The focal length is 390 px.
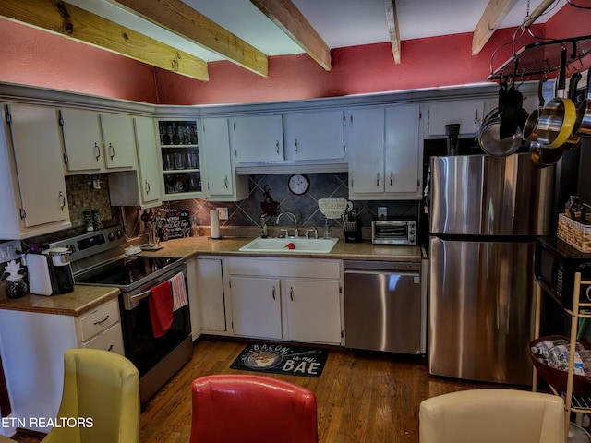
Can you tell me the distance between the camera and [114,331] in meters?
2.45

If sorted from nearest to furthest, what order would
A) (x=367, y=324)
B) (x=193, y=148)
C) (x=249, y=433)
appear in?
(x=249, y=433) → (x=367, y=324) → (x=193, y=148)

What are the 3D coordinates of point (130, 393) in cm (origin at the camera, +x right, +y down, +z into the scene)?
(-59, 62, 142)

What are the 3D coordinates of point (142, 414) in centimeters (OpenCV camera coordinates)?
(-100, 127, 258)

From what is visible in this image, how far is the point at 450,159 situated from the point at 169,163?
236cm

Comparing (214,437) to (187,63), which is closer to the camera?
(214,437)

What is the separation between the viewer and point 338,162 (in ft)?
10.8

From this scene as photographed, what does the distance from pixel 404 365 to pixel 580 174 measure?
1.78 m

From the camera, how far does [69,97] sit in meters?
2.51

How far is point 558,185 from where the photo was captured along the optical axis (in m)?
2.47

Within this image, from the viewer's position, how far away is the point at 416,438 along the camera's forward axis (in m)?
2.28

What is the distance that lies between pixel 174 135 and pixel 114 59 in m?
0.75

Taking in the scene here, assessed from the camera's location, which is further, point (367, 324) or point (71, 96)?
point (367, 324)

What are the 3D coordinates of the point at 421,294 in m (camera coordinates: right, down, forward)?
(0.94, 0.55, 2.94)

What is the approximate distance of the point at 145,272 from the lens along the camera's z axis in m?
2.78

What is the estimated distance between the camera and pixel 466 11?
2.59 m

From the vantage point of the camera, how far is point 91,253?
9.62ft

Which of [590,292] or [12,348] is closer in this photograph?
[590,292]

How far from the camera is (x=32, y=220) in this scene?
227 centimetres

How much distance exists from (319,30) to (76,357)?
101 inches

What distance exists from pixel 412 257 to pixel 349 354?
0.98 metres

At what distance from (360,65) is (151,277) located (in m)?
2.40

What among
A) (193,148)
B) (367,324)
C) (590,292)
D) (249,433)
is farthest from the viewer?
(193,148)
